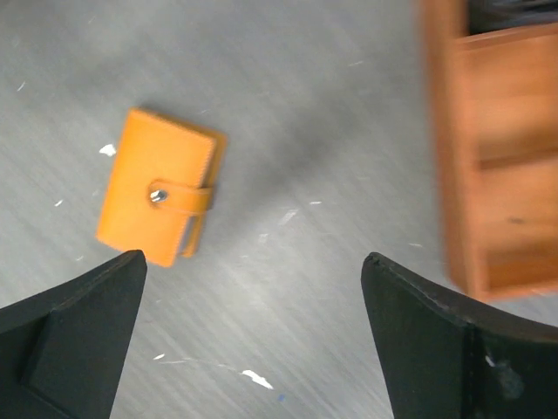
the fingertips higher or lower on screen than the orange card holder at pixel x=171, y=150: Lower
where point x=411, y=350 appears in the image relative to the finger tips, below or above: Below
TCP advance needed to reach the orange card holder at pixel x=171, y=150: 12.9 cm
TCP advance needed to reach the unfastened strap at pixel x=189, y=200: 10.6 cm
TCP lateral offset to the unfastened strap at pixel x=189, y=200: Left: 4.7 cm
